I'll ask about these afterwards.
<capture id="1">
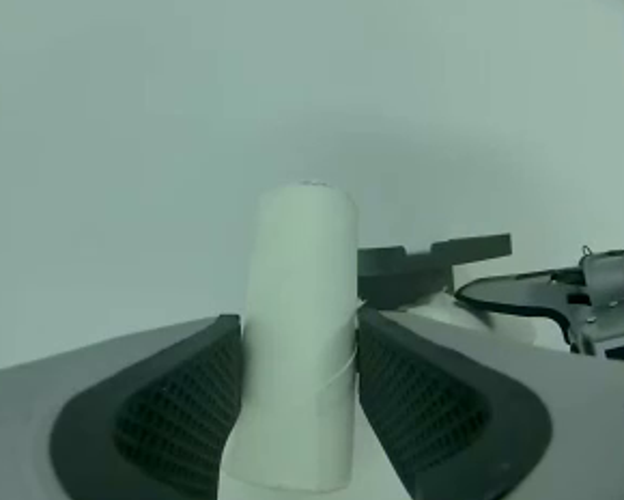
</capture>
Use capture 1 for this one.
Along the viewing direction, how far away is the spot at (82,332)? 244mm.
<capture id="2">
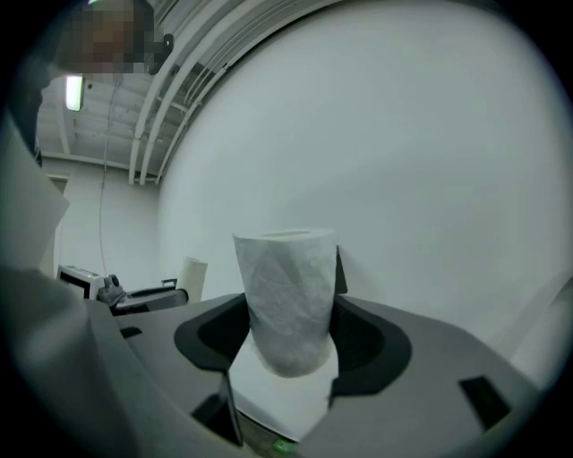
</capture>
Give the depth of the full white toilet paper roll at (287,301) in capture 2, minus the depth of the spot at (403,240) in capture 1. -275mm.
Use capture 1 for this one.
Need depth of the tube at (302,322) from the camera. 122mm.
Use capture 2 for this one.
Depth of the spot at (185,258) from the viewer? 173mm.
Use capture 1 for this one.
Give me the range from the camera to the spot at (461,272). 380mm.
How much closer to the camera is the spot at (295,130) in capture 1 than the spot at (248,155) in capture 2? 81mm.
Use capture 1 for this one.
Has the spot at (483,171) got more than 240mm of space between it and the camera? Yes.
